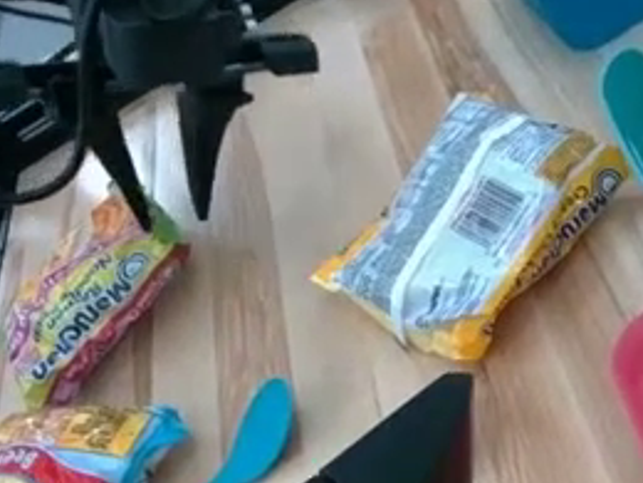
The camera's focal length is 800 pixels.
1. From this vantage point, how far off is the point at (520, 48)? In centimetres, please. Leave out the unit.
47.4
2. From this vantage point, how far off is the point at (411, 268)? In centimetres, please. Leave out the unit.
37.0
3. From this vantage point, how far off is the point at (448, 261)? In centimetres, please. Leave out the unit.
35.7
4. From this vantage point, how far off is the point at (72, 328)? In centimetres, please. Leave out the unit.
49.6
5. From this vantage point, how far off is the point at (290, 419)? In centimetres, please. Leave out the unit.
39.1
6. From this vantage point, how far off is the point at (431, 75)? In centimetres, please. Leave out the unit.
50.8
